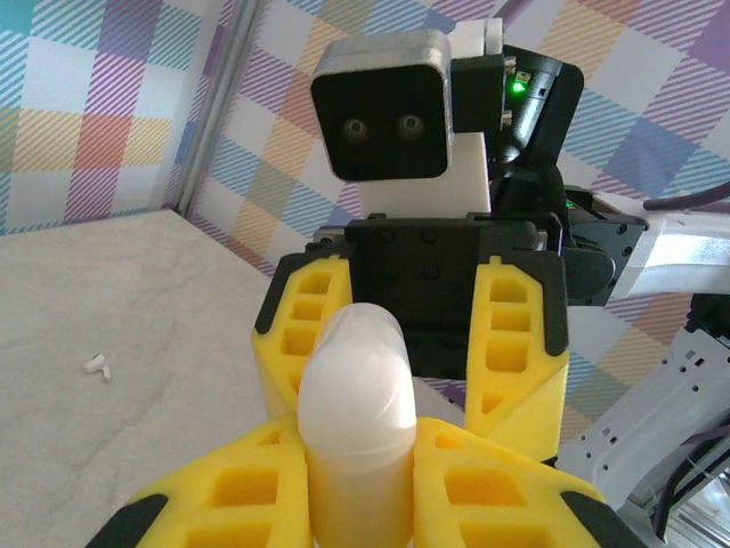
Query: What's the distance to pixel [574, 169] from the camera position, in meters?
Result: 0.674
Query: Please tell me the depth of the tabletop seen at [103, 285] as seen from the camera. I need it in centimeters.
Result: 60.4
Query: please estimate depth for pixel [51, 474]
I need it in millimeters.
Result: 377
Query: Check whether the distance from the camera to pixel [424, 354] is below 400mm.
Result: Yes
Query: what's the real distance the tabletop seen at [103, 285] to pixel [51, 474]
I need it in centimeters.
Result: 28.8
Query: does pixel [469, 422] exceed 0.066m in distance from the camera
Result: Yes
